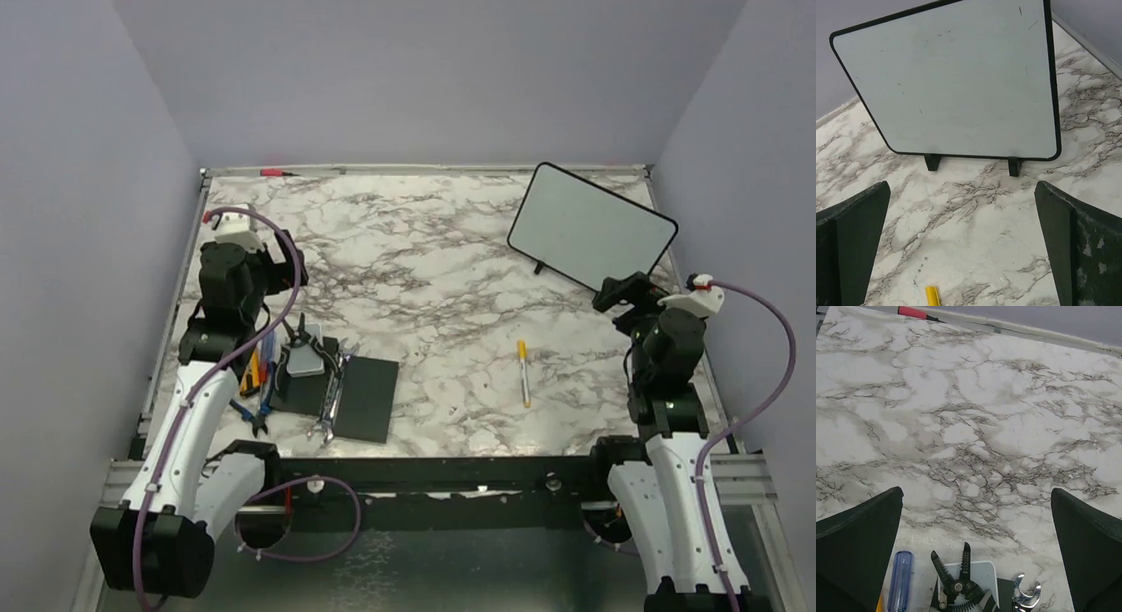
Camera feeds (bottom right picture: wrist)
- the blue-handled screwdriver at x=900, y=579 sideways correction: Left 10.0 centimeters.
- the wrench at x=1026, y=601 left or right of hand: Right.
